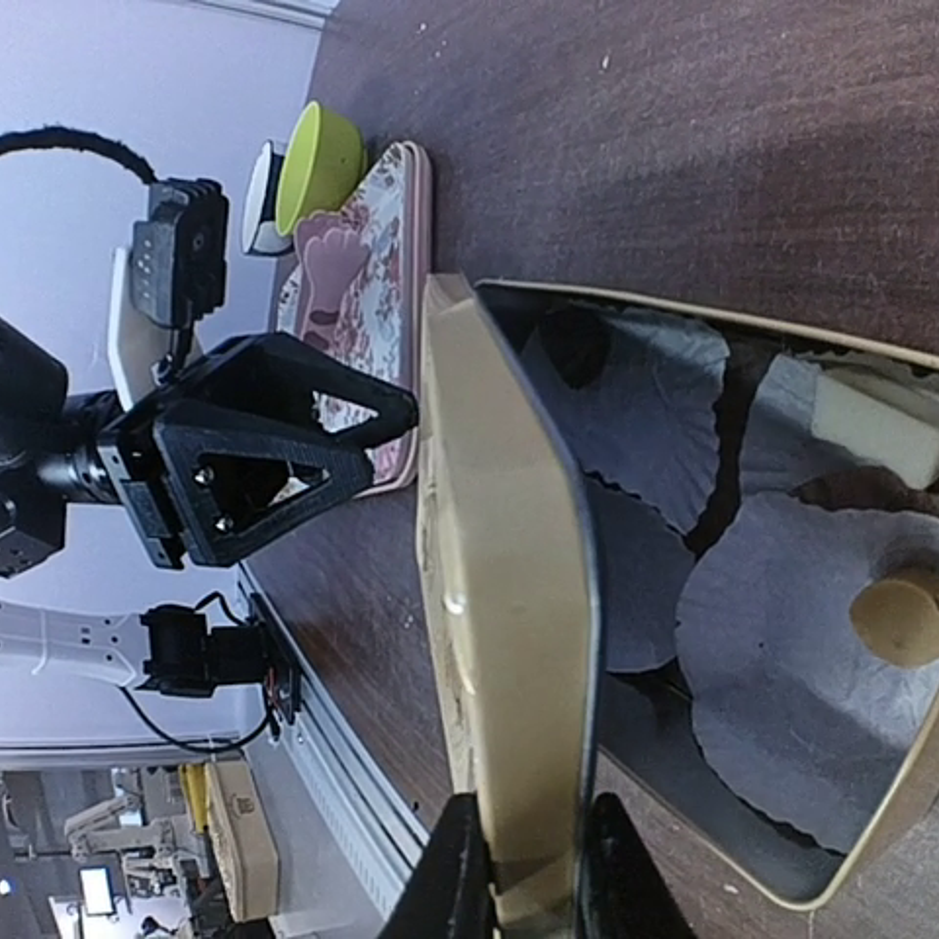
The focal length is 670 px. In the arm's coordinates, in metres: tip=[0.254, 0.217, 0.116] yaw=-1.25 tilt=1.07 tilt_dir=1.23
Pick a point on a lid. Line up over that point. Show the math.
Lid: pixel (505, 548)
Where the gripper would land: (861, 706)
Offset right in the picture ≈ 0.032 m (as if seen from straight overhead; perspective puts the point's pixel left of the landing spot)
Offset up in the picture ≈ 0.041 m
Picture right, in the arm's axes = (cos(yaw), sin(yaw)) = (cos(-1.25), sin(-1.25)) = (0.315, -0.949)
Picture up, in the arm's axes = (-sin(yaw), cos(yaw)) = (0.949, 0.315)
Move = offset right · picture right + offset up · picture up = 0.032 · (0.315, -0.949) + 0.041 · (0.949, 0.315) = (0.049, -0.017) m
Target = tip + move = (0.254, 0.217) + (0.049, -0.017) = (0.303, 0.200) m
Length of the move = √(0.049² + (-0.017)²) = 0.052 m
Lined up before moving (within 0.02 m)? 0.052 ≥ 0.02, so no
